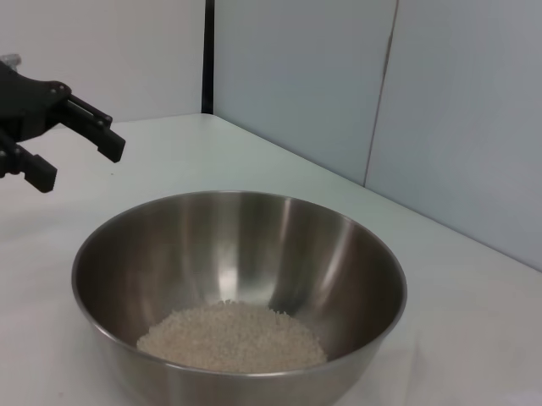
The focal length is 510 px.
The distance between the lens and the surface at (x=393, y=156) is 65.9 centimetres.
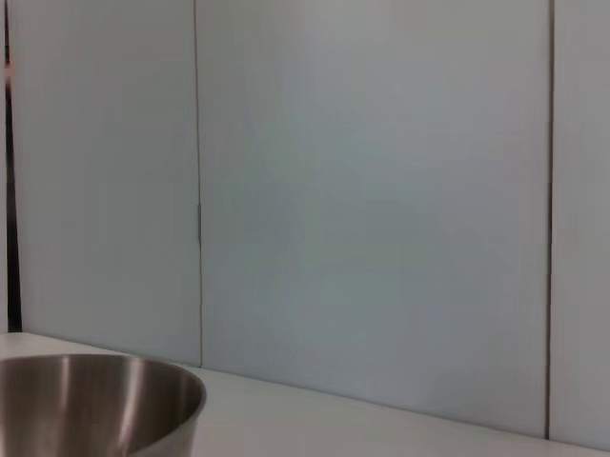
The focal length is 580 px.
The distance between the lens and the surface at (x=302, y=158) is 60.4 centimetres.
